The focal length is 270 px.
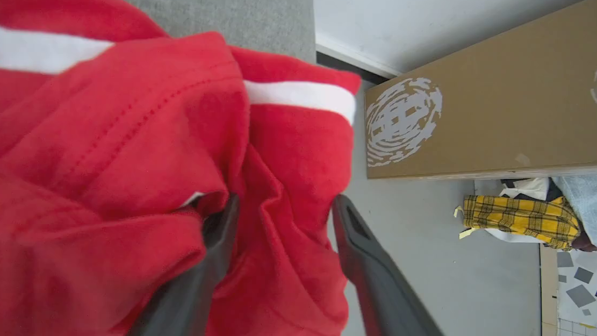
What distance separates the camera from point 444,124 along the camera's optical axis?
0.520 meters

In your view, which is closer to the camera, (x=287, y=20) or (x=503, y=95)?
(x=287, y=20)

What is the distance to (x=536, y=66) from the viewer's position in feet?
1.333

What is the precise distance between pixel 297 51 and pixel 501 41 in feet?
1.478

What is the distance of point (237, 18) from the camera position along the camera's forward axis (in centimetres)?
15.5

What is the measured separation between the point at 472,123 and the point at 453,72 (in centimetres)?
11.1

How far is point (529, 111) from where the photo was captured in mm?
413

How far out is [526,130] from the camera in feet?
1.359

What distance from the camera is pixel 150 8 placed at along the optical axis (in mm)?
123

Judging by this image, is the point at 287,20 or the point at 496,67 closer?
the point at 287,20

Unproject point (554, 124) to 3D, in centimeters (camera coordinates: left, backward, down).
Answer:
(-36.5, -38.4, -6.1)

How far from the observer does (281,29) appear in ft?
0.592

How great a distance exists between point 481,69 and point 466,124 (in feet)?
0.326

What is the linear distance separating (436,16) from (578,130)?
0.301 m

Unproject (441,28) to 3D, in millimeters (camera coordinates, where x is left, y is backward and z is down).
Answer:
(-285, -537, -279)

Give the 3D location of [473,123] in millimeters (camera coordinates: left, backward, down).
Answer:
(-307, -479, -77)

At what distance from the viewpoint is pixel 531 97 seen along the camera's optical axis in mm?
410

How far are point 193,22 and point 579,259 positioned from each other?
60.56 inches

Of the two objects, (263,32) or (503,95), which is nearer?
(263,32)

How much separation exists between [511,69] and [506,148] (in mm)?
129

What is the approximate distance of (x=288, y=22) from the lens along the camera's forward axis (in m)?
0.186
